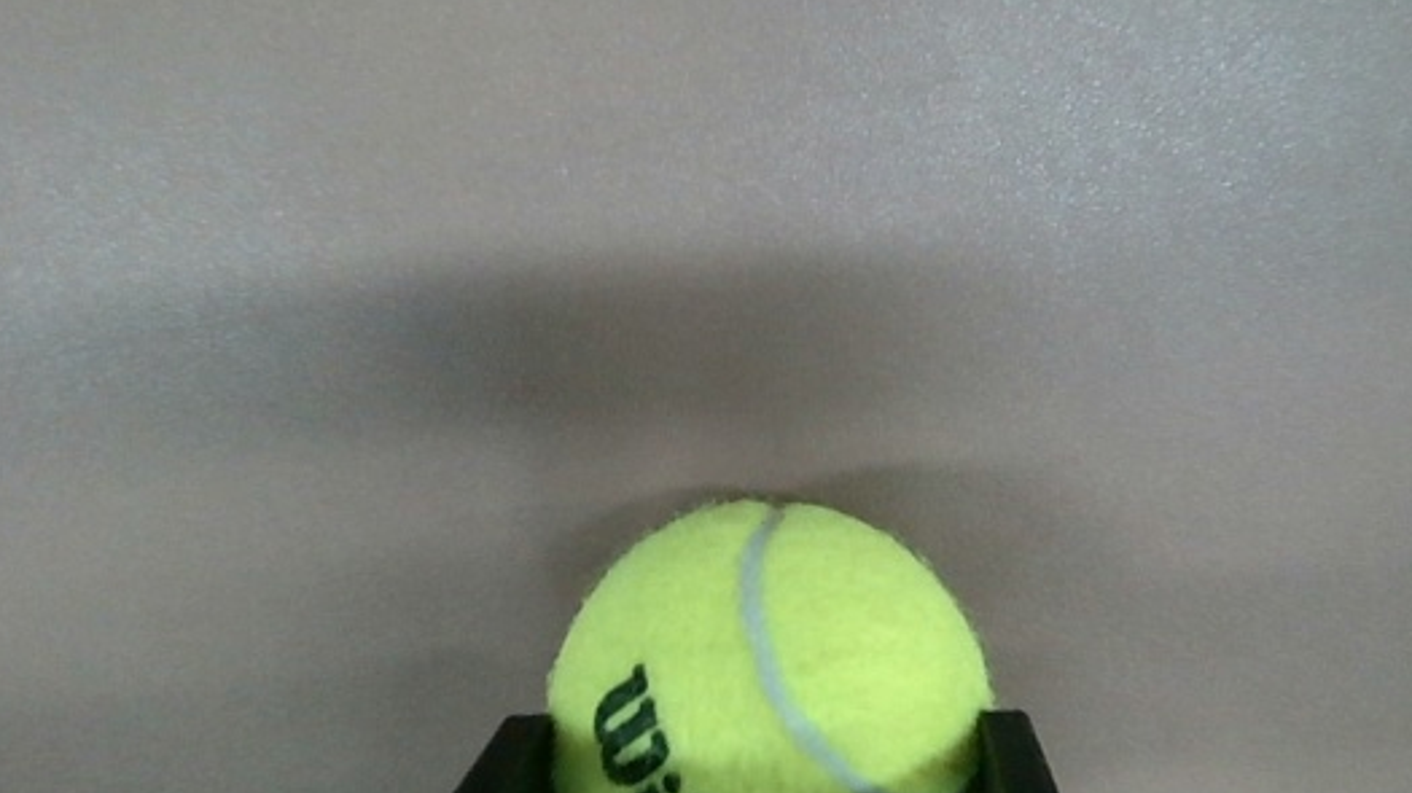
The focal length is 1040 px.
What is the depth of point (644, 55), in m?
0.172
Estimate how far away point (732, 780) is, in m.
0.130
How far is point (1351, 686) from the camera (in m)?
0.187
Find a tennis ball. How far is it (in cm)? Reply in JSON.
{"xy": [770, 681], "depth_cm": 13.2}
